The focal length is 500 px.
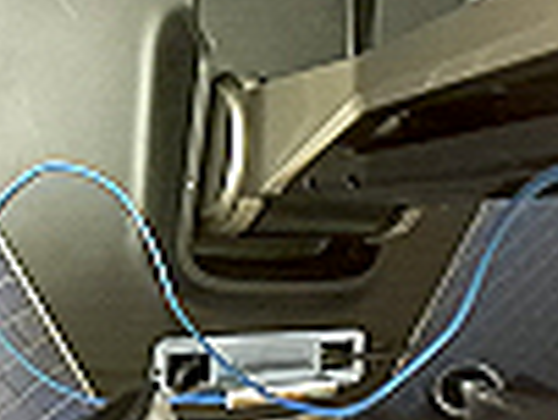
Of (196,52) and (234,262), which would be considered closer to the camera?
(196,52)

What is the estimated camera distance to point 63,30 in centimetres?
35.8

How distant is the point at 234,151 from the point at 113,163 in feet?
0.35

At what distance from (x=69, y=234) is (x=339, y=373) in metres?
0.30

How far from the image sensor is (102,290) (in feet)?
1.24

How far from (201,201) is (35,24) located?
0.18 metres

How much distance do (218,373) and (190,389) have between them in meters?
0.03

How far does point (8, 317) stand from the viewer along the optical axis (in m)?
0.65

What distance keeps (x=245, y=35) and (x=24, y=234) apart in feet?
0.89

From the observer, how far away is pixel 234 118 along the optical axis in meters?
0.35

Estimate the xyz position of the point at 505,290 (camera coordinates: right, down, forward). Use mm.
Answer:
(513, 184, 1207)

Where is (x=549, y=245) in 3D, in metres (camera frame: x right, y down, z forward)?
(0.634, 0.086, 1.261)

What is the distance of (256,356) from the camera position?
1.477 ft

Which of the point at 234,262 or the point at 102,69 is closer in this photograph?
the point at 102,69

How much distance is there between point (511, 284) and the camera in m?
1.21

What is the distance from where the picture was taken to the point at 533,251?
4.047 ft

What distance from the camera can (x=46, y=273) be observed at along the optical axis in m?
0.35

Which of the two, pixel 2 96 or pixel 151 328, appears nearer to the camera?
pixel 2 96

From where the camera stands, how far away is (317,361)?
19.14 inches

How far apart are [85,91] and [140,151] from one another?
0.06 m

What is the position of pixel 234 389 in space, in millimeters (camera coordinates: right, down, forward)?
(-38, 151, 413)
